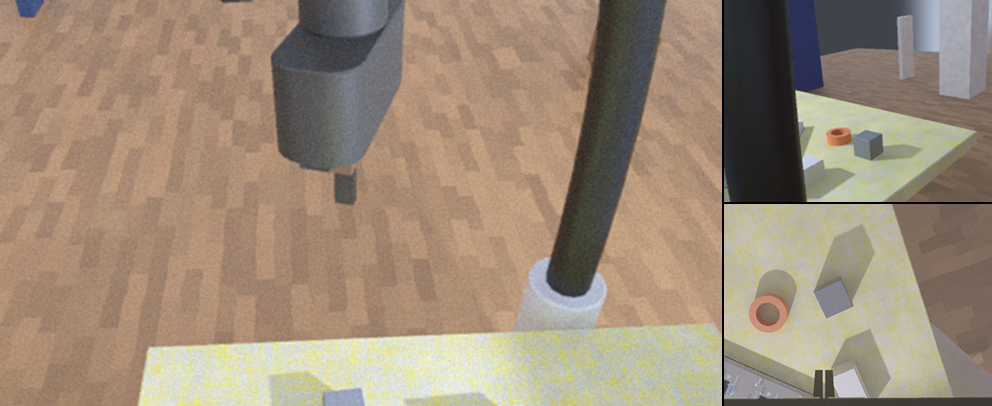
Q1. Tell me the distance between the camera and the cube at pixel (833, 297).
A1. 396 millimetres

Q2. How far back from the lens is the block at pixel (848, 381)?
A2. 428 millimetres

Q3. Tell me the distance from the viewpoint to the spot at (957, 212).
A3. 1034 millimetres

